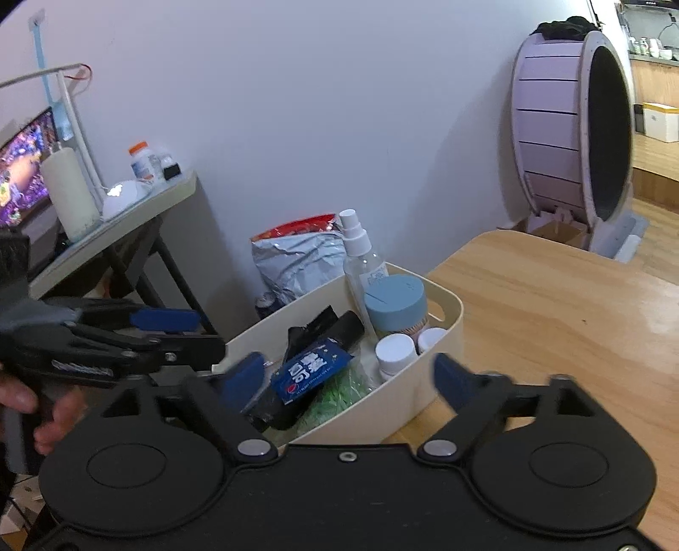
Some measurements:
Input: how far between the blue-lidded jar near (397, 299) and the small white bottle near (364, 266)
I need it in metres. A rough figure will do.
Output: Around 0.05 metres
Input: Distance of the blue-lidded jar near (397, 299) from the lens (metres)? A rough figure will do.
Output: Around 0.24 metres
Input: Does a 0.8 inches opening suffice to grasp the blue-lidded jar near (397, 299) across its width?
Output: No
